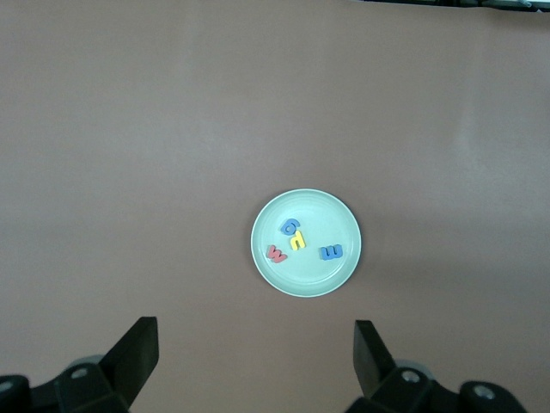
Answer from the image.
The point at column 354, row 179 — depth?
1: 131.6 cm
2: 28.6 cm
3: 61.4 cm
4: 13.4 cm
3
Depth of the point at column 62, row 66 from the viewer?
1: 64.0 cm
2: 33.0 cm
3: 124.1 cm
1
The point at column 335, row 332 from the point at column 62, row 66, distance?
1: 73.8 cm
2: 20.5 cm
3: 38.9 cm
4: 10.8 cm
1
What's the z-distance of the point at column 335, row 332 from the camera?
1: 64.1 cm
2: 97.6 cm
1
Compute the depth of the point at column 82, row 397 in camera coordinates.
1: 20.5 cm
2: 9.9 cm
2
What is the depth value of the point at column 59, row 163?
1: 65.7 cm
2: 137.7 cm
1
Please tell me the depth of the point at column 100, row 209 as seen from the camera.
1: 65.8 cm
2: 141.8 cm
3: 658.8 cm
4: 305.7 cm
1
